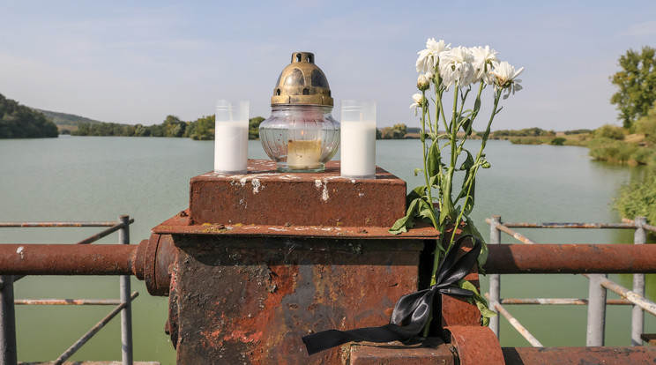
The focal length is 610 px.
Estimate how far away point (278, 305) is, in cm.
95.8
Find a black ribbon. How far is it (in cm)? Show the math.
Position in the image: (406, 305)
Edge pixels: (308, 353), (480, 247)
Size in pixels = √((480 - 308)² + (353 - 247)²) = 202 px
Real size ≈ 31.1 cm
Distance = focal length · real size / size in pixels = 610 · 31.1 / 202 = 93.9 cm
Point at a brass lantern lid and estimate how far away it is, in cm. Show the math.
Position in the image: (301, 83)
Edge pixels: (273, 89), (327, 79)
Size in pixels = √((327 - 273)² + (89 - 79)²) = 55 px
Real size ≈ 9.9 cm
Distance = focal length · real size / size in pixels = 610 · 9.9 / 55 = 109.8 cm
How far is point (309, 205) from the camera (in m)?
0.962
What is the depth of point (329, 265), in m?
0.950
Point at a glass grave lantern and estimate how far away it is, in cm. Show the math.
Position in the image: (301, 118)
Edge pixels: (299, 171), (302, 52)
Size in pixels = √((302 - 299)² + (171 - 52)²) = 119 px
Real size ≈ 21.8 cm
Distance = focal length · real size / size in pixels = 610 · 21.8 / 119 = 111.7 cm
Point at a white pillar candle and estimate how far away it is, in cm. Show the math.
Position in the image: (358, 139)
Edge pixels: (358, 100), (358, 178)
Size in pixels = 178 - 100 = 78 px
Real size ≈ 12.9 cm
Distance = focal length · real size / size in pixels = 610 · 12.9 / 78 = 100.9 cm
